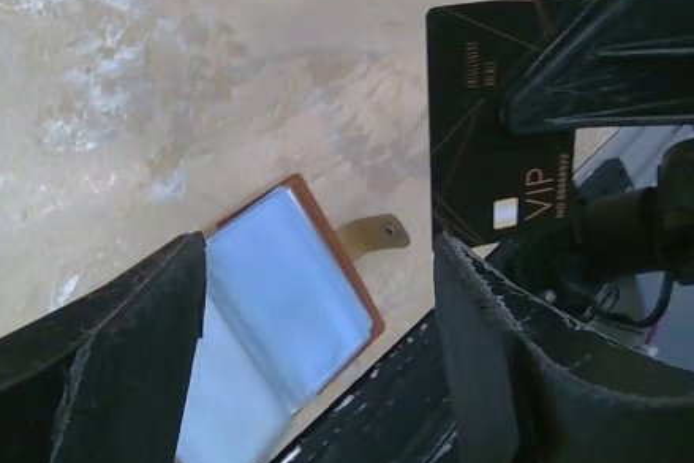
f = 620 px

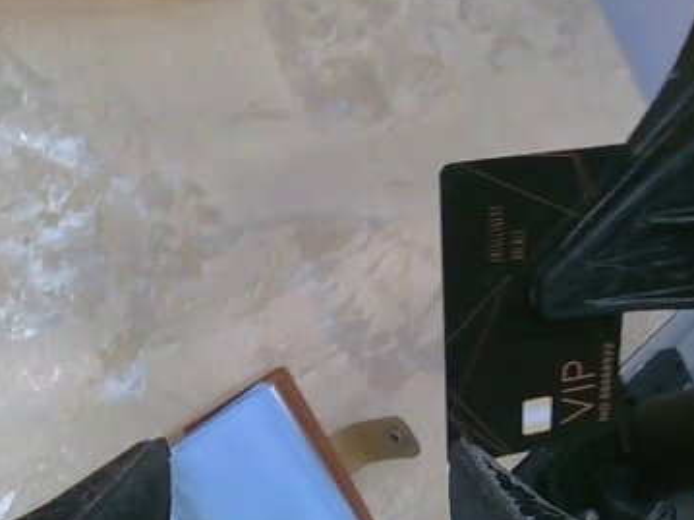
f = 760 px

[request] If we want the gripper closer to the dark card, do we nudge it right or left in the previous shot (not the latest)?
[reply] Right
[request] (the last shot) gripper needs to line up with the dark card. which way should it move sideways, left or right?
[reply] Right
